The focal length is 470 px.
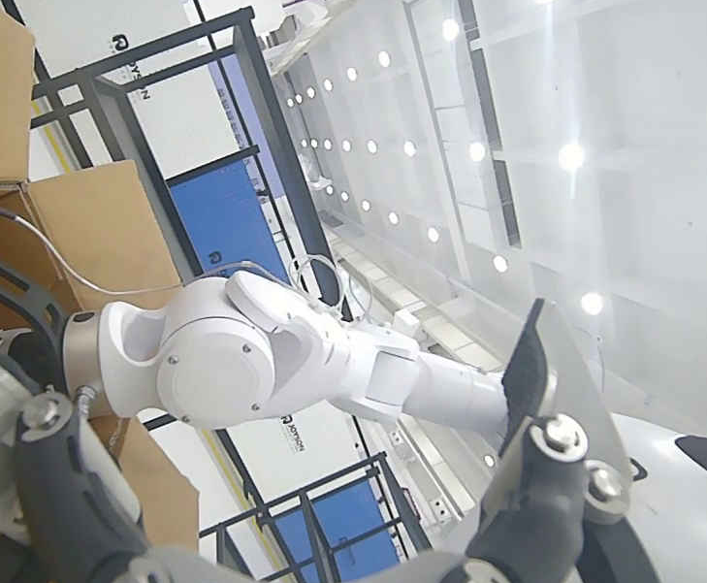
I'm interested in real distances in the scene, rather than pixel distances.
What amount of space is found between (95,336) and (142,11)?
2943 millimetres

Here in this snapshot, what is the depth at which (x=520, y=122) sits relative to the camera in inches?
239.35

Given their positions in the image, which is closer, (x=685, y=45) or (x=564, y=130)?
(x=685, y=45)

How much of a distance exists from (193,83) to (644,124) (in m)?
4.43

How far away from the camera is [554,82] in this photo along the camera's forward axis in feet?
17.91

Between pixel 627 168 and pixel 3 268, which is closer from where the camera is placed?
pixel 3 268

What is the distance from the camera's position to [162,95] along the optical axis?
269.5 cm

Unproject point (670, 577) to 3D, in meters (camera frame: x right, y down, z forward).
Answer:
(0.256, 0.230, 0.383)

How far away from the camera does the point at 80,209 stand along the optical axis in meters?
0.41

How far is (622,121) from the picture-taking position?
4983 mm

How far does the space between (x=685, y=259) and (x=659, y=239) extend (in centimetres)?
31.0

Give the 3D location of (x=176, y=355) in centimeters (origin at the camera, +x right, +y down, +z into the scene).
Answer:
(-10.9, 3.9, 27.6)

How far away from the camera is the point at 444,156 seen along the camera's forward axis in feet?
23.53

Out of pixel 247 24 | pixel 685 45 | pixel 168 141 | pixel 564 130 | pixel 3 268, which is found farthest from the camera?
pixel 564 130

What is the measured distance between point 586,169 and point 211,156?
14.506 feet

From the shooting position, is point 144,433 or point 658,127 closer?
point 144,433

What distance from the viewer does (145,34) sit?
2.54 metres

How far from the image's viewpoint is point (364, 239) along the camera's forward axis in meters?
8.85

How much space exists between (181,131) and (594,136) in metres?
4.53

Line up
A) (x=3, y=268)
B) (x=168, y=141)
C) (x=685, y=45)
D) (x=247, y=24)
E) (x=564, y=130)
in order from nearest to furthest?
(x=3, y=268) → (x=247, y=24) → (x=168, y=141) → (x=685, y=45) → (x=564, y=130)

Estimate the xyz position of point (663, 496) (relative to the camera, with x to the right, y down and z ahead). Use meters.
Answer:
(0.278, 0.183, 0.432)

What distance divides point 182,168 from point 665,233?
4.76 m

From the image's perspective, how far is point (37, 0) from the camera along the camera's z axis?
2316mm
